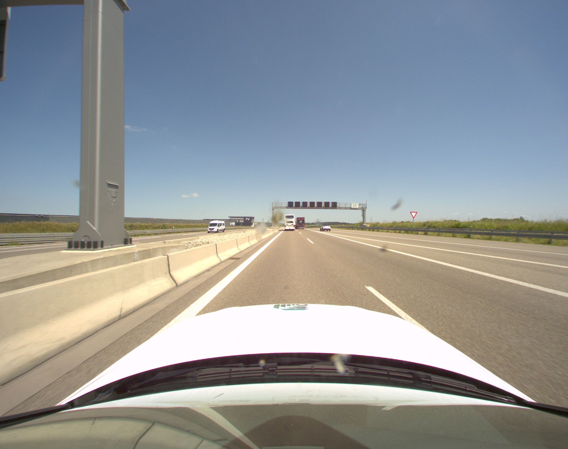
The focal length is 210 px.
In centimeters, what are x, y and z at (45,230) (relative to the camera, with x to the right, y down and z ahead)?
(-2586, 78, 2264)

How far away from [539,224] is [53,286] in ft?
90.6

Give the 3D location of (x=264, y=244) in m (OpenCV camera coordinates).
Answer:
(-1.85, 1.63, 16.67)

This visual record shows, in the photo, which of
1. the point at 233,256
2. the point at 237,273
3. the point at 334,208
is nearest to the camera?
the point at 237,273

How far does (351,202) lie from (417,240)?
37.4 metres

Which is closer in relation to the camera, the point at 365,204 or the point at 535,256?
the point at 535,256

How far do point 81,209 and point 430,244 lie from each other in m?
17.3

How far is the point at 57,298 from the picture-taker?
9.24 feet

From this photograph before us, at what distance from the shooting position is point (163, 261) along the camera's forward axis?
17.2 feet

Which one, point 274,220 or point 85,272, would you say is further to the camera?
point 274,220

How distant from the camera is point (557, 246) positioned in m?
12.8

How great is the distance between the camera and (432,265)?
7.38 m

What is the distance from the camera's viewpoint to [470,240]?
1699 centimetres

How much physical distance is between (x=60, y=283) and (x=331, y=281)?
505cm

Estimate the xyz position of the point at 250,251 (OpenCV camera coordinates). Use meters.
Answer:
(-2.12, 1.59, 12.07)

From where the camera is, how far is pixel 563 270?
622 centimetres

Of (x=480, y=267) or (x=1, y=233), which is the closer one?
(x=480, y=267)

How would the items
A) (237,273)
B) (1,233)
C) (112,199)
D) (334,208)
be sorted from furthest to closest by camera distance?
(334,208)
(1,233)
(237,273)
(112,199)

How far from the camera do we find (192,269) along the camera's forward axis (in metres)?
6.45

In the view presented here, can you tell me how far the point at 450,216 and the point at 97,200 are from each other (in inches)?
1327

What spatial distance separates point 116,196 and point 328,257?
7.73 meters

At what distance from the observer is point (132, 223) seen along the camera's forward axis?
3502 cm

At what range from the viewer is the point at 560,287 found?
15.4ft
